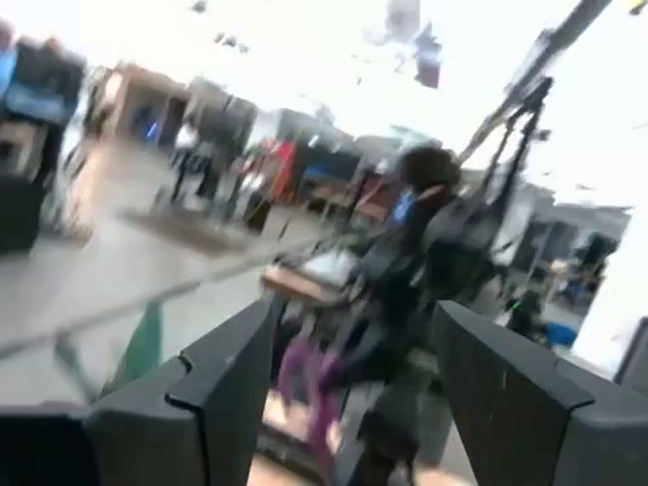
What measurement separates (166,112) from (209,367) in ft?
18.12

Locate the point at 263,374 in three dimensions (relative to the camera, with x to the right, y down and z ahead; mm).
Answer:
(-13, 27, 91)

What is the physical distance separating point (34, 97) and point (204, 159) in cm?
201.5

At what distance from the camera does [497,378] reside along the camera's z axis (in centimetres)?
7.5

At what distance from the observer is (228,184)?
17.190 ft

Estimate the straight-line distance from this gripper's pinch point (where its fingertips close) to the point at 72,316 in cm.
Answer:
292.2

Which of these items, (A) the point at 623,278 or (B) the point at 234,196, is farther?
(B) the point at 234,196

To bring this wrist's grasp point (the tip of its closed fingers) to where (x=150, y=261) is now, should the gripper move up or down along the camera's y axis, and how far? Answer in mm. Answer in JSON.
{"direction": "down", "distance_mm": 143}

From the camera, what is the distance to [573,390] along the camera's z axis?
0.06 meters

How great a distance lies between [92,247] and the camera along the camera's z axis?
148.05 inches

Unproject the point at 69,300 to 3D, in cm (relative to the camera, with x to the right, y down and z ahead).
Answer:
(-162.6, 36.7, 276.2)

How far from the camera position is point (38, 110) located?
11.131ft

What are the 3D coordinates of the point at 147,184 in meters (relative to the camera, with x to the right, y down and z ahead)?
(-2.146, -0.715, 5.304)

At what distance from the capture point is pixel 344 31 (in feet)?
15.12

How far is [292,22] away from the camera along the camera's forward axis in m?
4.63

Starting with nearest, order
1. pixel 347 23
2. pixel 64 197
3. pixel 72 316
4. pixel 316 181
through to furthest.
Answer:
1. pixel 72 316
2. pixel 64 197
3. pixel 347 23
4. pixel 316 181

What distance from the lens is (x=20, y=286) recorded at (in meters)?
2.71

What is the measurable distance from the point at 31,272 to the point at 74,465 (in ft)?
11.60

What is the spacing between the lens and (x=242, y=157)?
5139mm

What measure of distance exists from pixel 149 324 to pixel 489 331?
53.1 centimetres

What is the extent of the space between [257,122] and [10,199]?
270.8 cm

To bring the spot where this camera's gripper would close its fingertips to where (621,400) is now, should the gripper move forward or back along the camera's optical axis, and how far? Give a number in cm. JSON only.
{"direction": "back", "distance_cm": 4.9}

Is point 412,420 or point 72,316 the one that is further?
point 72,316

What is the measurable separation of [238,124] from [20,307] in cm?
318.1

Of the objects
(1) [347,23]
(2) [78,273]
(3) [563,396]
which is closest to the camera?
(3) [563,396]

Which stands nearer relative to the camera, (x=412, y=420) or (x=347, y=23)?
(x=412, y=420)

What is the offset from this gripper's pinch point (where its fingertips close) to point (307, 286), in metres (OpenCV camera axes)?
(-0.079, 0.162, 1.710)
